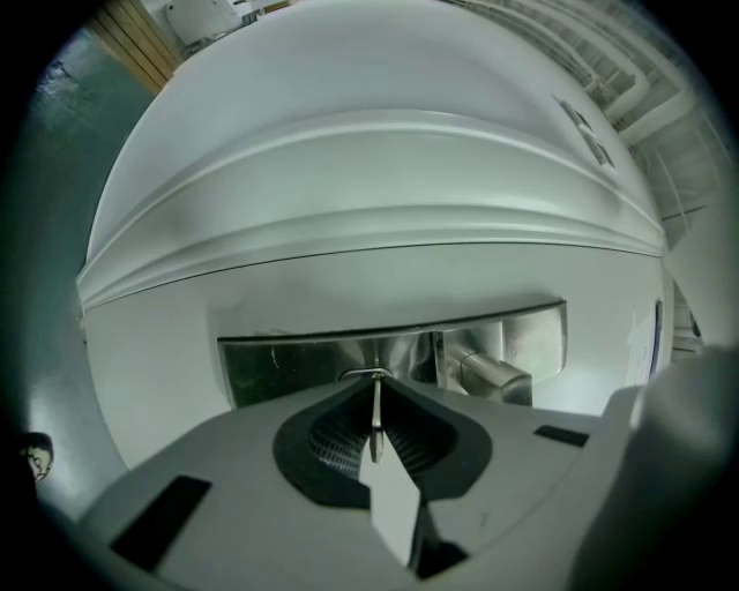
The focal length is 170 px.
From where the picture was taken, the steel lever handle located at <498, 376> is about 72 mm away.
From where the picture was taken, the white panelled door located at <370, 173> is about 111 mm away.
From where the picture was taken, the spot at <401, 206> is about 117 mm away.
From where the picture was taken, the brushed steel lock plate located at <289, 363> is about 110 mm away.
